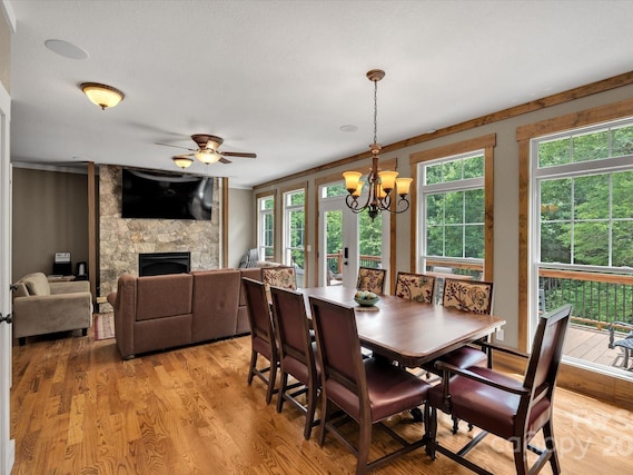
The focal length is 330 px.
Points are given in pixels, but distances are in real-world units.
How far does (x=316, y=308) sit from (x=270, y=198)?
6.20 meters

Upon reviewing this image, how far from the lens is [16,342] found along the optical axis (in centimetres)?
421

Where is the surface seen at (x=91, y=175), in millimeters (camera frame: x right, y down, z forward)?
(-3986, -1109, 6101)

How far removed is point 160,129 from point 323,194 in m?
2.85

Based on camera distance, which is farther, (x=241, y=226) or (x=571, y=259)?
(x=241, y=226)

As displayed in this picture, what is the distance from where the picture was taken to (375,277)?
12.3ft

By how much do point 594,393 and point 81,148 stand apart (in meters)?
6.86

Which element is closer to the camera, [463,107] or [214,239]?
[463,107]

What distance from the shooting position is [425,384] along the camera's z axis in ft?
6.62

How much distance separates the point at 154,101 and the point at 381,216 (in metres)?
3.14

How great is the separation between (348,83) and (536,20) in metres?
1.35

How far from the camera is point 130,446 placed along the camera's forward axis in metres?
2.19

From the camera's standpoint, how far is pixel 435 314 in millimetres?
2547

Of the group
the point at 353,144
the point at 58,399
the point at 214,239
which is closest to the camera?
the point at 58,399

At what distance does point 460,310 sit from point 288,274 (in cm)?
212

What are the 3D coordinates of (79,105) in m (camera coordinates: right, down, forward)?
(-2.33, -1.31, 3.39)

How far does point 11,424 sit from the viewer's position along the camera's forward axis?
243 cm

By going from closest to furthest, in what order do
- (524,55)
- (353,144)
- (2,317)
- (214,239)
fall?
(2,317) → (524,55) → (353,144) → (214,239)

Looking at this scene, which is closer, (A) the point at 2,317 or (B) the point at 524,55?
(A) the point at 2,317

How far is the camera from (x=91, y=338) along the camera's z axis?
14.7ft

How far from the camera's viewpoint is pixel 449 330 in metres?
2.09

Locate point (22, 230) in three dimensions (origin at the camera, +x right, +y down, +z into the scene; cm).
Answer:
(-531, -12, 627)

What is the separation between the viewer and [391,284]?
4.64 m
